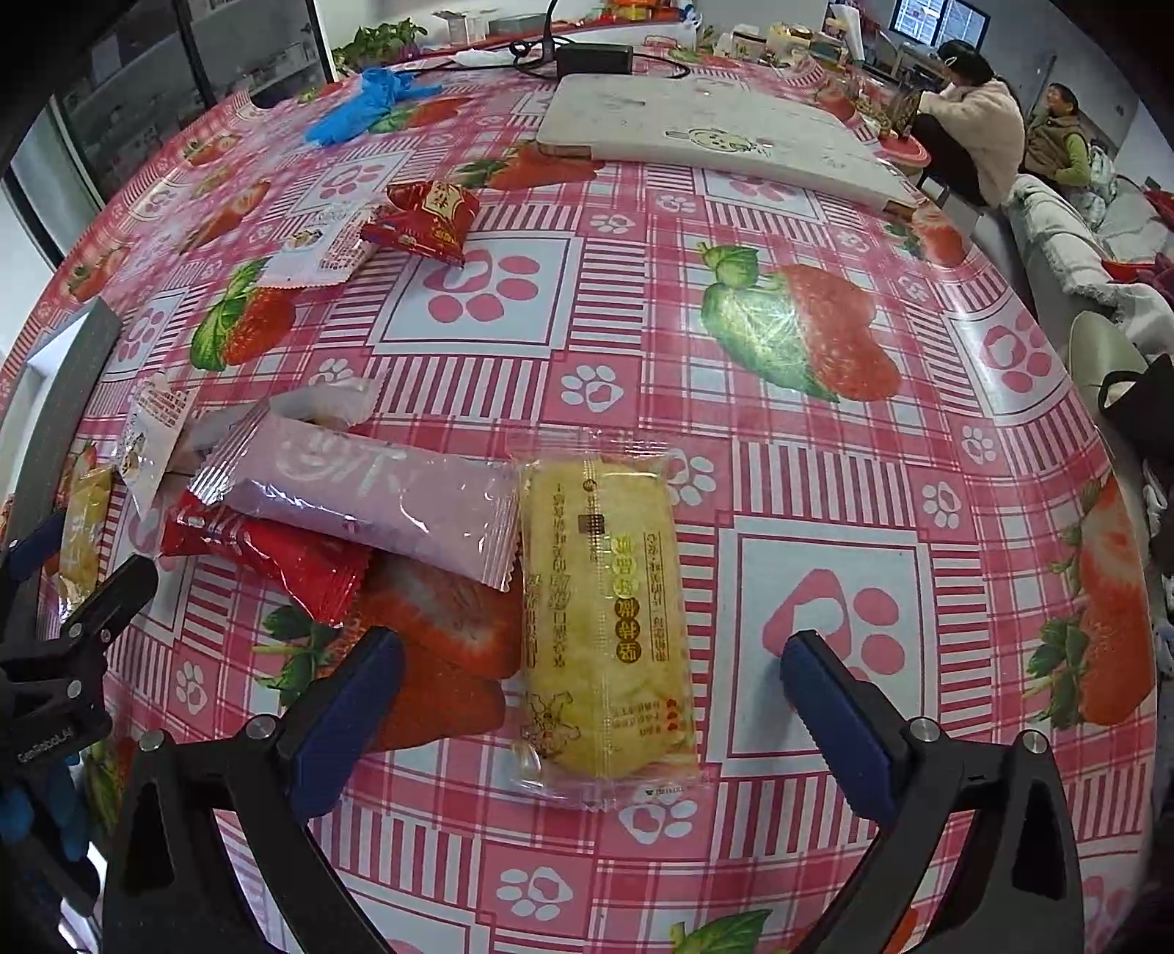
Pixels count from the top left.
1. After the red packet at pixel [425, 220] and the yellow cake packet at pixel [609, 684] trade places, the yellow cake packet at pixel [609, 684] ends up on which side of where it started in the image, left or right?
left
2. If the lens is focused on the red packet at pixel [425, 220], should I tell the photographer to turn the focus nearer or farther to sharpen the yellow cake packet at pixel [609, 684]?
nearer
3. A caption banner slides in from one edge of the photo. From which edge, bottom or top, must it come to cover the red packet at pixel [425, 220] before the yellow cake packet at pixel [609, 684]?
top
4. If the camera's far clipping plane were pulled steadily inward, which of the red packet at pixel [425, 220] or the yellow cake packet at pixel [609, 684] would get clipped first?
the red packet
